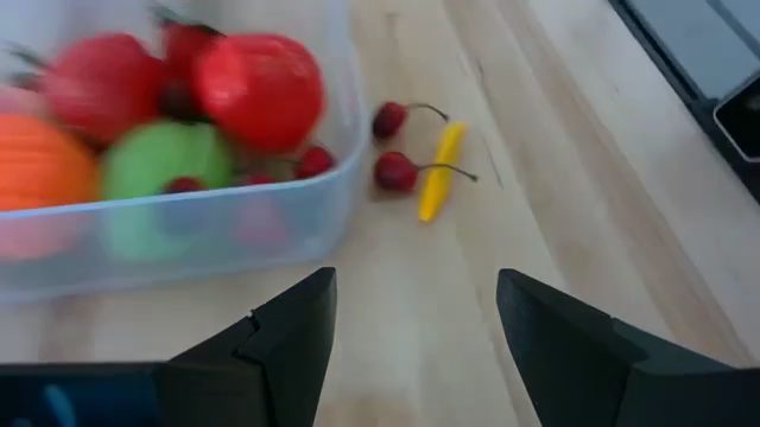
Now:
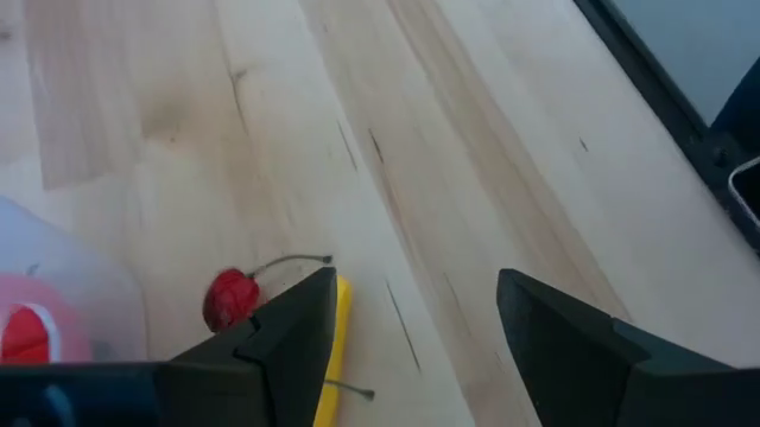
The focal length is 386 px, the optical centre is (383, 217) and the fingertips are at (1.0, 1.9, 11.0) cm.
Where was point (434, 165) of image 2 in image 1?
[517, 84]
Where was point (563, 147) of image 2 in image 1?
[604, 88]
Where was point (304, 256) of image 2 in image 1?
[434, 109]
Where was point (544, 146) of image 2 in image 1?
[591, 86]
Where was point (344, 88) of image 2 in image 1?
[461, 33]
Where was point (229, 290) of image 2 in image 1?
[393, 110]
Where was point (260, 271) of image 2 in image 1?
[411, 106]
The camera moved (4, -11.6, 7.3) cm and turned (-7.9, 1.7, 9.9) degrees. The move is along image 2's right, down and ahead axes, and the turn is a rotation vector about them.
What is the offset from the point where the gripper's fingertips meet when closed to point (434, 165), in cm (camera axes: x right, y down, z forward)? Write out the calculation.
In image 1: (517, 84)
Lens distortion: small
Without the rotation = (517, 84) rotated by (7.9, -1.7, -9.9) degrees = (482, 1)
Parallax in y = 1 - 165 = -164 px
Pixels from centre = 1 - 217 = -216 px
Depth = (focal length * move down - pixels from centre * move ahead) / parallax = (386 * (-11.6) - (-216) * 7.3) / (-164) = (-4477.6 - (-1576.8)) / (-164) = -2900.8 / (-164) = 17.7 cm
Right of the camera = (x - centre x) * depth / focal length = (434 - 383) * 17.7 / 386 = 2.3 cm
Down from the camera = (y - centre y) * depth / focal length = (165 - 217) * 17.7 / 386 = -2.4 cm
From the fingertips = (right, down, depth) - fingertips = (2.3, -2.4, 17.7) - (1.0, 1.9, 11.0) = (1.3, -4.3, 6.7) cm
Between the fingers? no
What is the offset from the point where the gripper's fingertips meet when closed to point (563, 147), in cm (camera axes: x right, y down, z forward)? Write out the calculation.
In image 1: (604, 88)
Lens distortion: small
Without the rotation = (604, 88) rotated by (7.9, -1.7, -9.9) degrees = (572, -9)
Parallax in y = -9 - 147 = -156 px
Pixels from centre = -9 - 217 = -226 px
Depth = (focal length * move down - pixels from centre * move ahead) / parallax = (386 * (-11.6) - (-226) * 7.3) / (-156) = (-4477.6 - (-1649.8)) / (-156) = -2827.8 / (-156) = 18.1 cm
Right of the camera = (x - centre x) * depth / focal length = (563 - 383) * 18.1 / 386 = 8.4 cm
Down from the camera = (y - centre y) * depth / focal length = (147 - 217) * 18.1 / 386 = -3.3 cm
From the fingertips = (right, down, depth) - fingertips = (8.4, -3.3, 18.1) - (1.0, 1.9, 11.0) = (7.4, -5.2, 7.1) cm
Between the fingers? no
